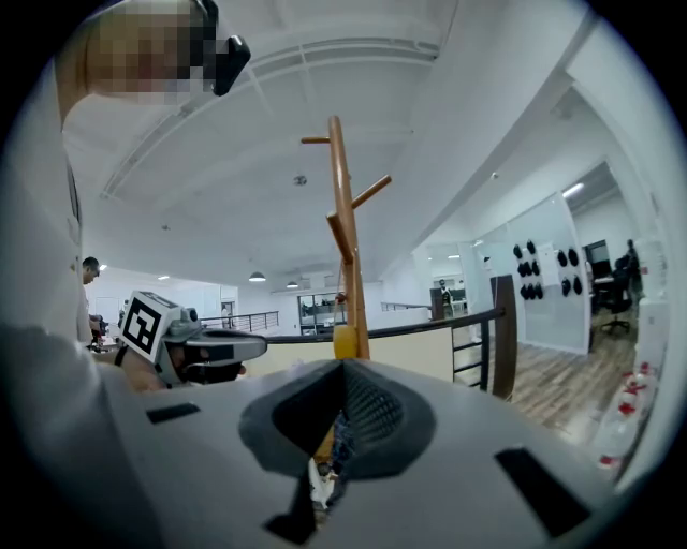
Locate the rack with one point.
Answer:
(346, 235)

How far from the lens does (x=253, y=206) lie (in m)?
3.232

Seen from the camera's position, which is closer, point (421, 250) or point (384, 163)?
point (384, 163)

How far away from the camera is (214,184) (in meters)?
2.374

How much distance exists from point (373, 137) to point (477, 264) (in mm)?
3570

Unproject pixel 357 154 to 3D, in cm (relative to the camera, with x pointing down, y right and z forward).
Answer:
(-208.2, 22.5, 239.6)

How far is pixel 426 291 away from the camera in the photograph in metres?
3.401

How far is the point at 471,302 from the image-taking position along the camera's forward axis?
319.1cm

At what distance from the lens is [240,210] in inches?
128.72

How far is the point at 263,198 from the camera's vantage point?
10.142ft

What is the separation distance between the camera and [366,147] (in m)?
2.249

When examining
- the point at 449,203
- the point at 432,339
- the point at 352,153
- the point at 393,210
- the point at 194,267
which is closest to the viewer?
the point at 432,339

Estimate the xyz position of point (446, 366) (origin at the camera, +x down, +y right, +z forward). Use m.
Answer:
(0.621, 0.696, 0.926)

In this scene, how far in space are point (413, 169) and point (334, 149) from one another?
257.1 centimetres

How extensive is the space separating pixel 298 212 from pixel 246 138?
6.835ft

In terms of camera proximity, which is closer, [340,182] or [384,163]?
[340,182]

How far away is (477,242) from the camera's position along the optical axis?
10.588ft

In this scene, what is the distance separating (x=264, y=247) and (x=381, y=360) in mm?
5178
